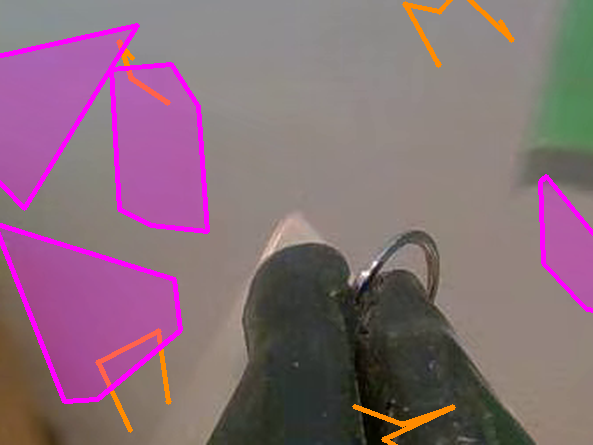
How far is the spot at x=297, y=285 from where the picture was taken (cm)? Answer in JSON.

{"value_cm": 8.4}

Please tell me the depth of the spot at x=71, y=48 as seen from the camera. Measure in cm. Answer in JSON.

{"value_cm": 46.8}

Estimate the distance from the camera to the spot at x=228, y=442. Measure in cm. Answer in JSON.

{"value_cm": 6.2}

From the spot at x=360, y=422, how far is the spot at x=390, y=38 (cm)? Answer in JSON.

{"value_cm": 38.4}

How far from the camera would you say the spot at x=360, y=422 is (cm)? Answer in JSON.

{"value_cm": 6.5}

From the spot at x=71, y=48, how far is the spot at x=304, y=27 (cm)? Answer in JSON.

{"value_cm": 15.4}

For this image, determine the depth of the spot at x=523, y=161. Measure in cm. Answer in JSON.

{"value_cm": 44.2}

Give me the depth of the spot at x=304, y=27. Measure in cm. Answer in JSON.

{"value_cm": 43.3}

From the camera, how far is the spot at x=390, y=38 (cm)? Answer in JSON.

{"value_cm": 42.4}

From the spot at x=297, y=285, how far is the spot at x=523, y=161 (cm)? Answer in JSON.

{"value_cm": 38.6}

